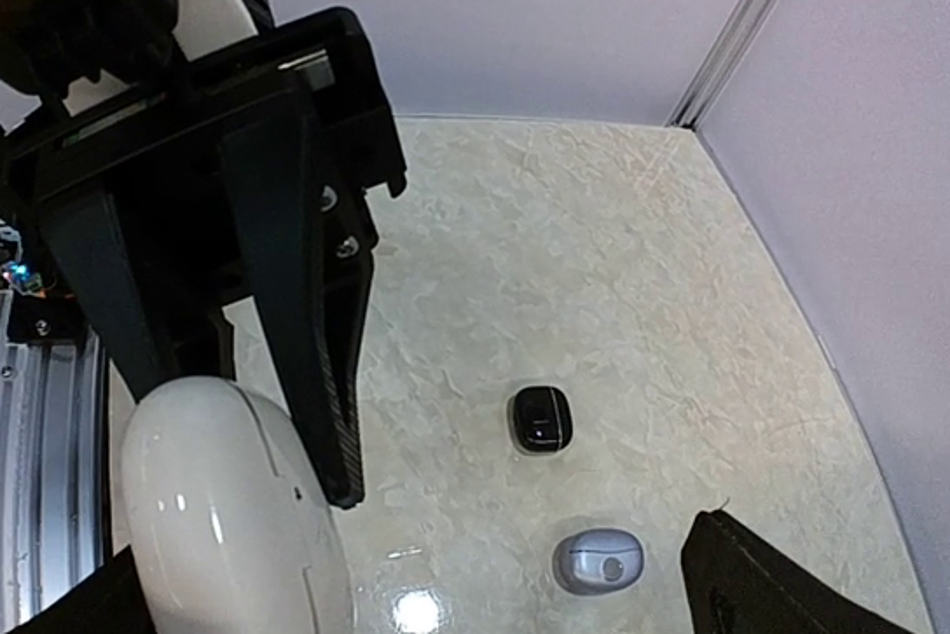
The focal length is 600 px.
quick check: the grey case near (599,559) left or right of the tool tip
Right.

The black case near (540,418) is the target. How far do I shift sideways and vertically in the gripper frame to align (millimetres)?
Right 81 millimetres / down 210 millimetres.

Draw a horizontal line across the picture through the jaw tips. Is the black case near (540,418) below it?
No.

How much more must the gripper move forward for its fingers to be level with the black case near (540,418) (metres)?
0.282 metres.

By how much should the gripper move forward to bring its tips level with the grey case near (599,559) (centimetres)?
18.3 centimetres.

